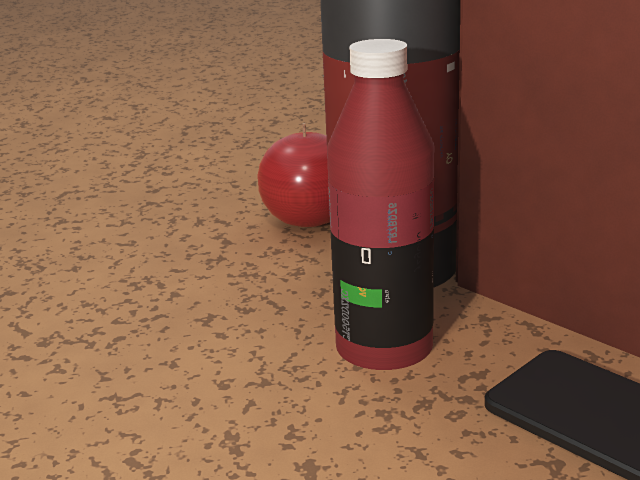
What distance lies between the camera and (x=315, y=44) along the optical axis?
125.2 cm

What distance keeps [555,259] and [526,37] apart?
133 millimetres

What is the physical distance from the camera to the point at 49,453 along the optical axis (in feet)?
1.59

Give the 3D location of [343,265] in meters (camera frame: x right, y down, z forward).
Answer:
(0.013, 0.014, 0.524)

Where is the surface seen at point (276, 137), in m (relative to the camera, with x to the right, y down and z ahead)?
(-0.043, -0.100, 0.919)

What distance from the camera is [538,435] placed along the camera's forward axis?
478 millimetres

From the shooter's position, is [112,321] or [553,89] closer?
[553,89]

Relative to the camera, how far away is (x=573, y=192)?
536 millimetres

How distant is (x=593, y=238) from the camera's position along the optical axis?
21.13 inches

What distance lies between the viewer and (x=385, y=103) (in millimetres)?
486

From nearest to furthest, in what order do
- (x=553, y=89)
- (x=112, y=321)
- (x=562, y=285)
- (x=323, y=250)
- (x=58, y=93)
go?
(x=553, y=89) → (x=562, y=285) → (x=112, y=321) → (x=323, y=250) → (x=58, y=93)

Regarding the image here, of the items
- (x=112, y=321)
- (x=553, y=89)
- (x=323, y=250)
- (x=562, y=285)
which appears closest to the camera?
(x=553, y=89)

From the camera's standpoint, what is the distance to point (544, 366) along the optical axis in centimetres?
52.2

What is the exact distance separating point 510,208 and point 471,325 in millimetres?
76

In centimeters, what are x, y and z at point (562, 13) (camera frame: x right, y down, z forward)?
(13.0, -12.2, 50.3)

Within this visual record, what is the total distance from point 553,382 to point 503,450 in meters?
0.06

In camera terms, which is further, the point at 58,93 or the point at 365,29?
the point at 58,93

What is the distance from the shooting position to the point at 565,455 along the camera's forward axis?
1.527 ft

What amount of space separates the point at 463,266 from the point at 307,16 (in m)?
0.88

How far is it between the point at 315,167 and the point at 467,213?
13.3 centimetres

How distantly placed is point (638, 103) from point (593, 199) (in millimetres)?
64

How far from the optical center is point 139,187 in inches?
32.14

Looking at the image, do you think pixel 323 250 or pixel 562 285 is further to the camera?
pixel 323 250
